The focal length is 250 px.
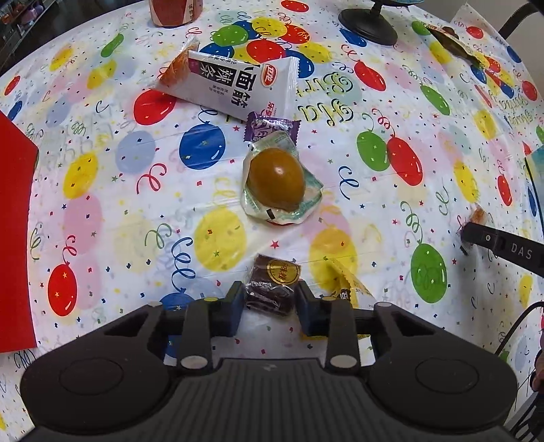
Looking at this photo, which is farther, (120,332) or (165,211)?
(165,211)

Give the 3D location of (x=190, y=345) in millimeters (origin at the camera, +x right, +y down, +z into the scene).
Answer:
(-24, 36, 68)

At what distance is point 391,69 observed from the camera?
0.251 meters

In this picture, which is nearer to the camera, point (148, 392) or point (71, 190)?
point (148, 392)

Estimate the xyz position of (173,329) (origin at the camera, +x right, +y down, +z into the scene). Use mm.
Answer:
(-39, 41, 92)

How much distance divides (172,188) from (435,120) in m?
0.291

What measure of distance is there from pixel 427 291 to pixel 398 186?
0.094m

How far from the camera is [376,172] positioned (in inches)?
7.97

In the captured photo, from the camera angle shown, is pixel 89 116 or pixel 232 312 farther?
pixel 89 116

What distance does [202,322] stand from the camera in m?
0.083

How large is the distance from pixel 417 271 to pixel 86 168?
0.975ft

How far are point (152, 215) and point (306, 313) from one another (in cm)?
13.1

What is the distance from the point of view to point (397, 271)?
182 mm

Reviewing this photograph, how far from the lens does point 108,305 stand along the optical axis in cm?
15.3

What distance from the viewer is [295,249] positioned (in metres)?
0.179

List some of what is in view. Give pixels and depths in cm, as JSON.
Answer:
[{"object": "egg", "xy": [275, 180], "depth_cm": 16.3}, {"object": "candy", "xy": [272, 127], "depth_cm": 18.1}]

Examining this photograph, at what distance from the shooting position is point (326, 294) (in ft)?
0.565

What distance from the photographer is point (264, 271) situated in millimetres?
145
